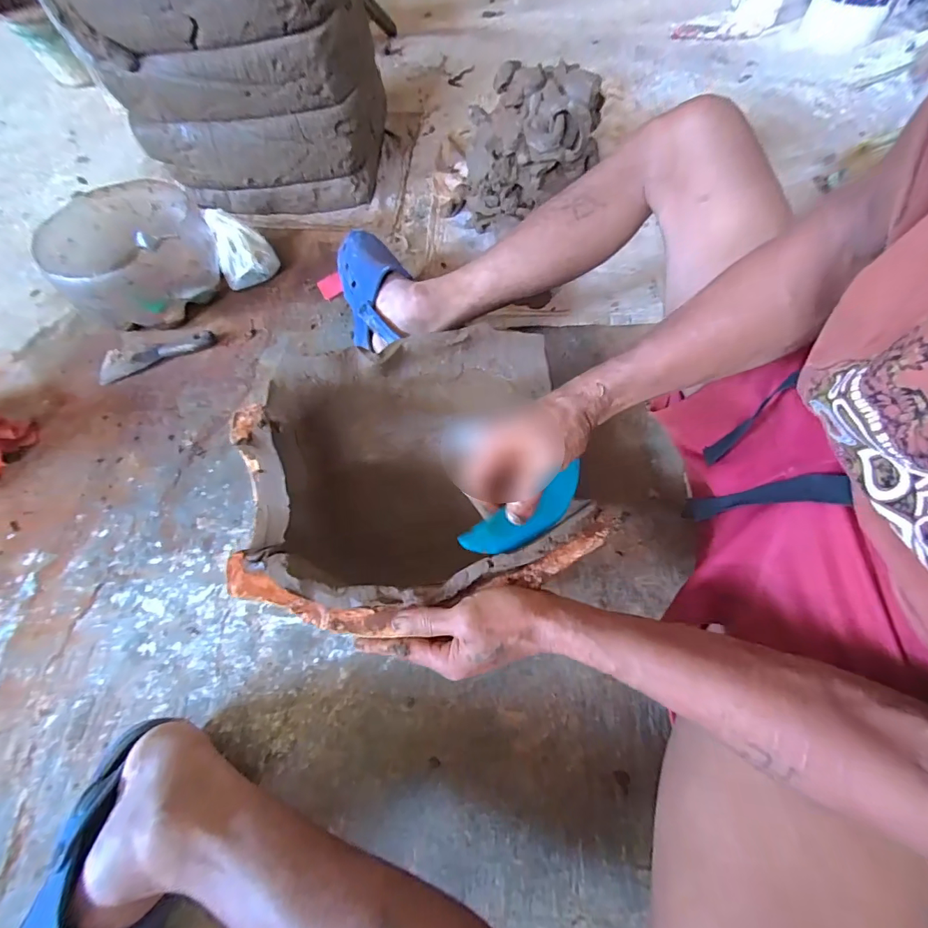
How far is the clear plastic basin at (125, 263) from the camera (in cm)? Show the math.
Endpoints: (31, 252), (216, 252)
True size: about 31.1 cm
Size in pixels = 216 - 31 = 185 px
Focal length: about 440 px
Depth = focal length * true size / size in pixels = 440 * 31.1 / 185 = 74.0 cm
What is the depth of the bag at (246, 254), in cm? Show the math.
Endpoints: (220, 209), (247, 289)
True size: about 14.9 cm
Size in pixels = sqrt((247 - 220)^2 + (289 - 209)^2) = 84 px
Depth = focal length * true size / size in pixels = 440 * 14.9 / 84 = 78.0 cm
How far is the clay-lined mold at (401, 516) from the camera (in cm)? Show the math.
Endpoints: (255, 513), (620, 513)
True size: about 38.0 cm
Size in pixels = 620 - 255 = 365 px
Depth = focal length * true size / size in pixels = 440 * 38.0 / 365 = 45.8 cm
